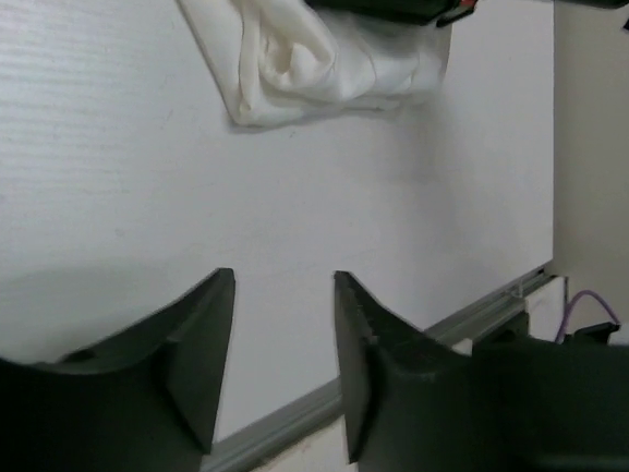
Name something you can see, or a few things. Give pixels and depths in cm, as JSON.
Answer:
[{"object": "clothing", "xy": [317, 69], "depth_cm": 23.3}, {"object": "rail", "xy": [285, 445], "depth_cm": 29.6}]

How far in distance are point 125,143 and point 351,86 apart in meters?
0.142

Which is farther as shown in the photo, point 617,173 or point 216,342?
point 617,173

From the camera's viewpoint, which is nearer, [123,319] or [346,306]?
[346,306]

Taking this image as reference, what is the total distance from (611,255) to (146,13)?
2.575ft

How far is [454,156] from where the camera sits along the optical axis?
0.449 meters

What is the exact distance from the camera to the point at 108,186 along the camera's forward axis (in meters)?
0.197

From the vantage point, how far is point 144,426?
64 mm

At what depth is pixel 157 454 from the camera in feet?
0.233

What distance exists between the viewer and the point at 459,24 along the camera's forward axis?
439 mm

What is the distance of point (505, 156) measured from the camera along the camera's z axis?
0.553m

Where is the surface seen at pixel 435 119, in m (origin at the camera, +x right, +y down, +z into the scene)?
(0.117, -0.113, 0.416)

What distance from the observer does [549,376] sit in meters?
0.034

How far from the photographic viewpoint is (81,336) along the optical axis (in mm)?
193

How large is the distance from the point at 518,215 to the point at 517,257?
6.0 centimetres

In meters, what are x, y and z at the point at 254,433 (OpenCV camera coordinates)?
(-0.039, 0.128, 0.277)

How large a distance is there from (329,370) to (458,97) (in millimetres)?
307
